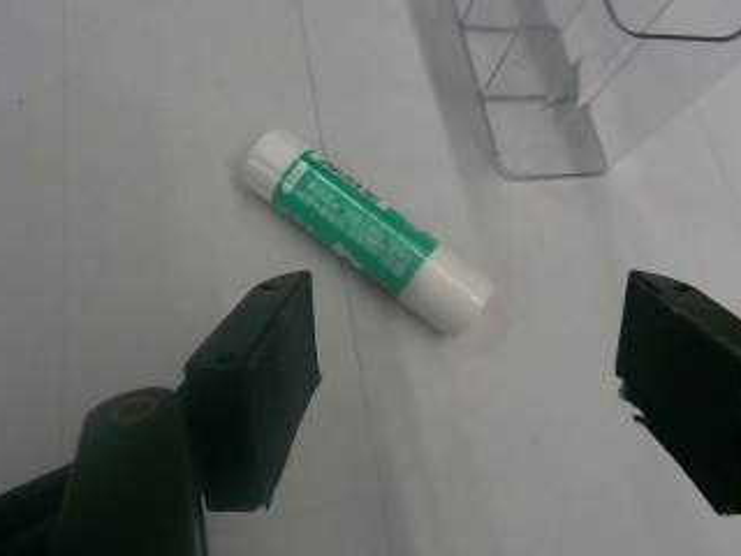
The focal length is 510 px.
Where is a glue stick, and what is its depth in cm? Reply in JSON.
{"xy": [299, 181], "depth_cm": 17.2}
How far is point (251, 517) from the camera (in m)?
0.156
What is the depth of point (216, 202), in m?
0.186
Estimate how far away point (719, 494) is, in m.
0.072
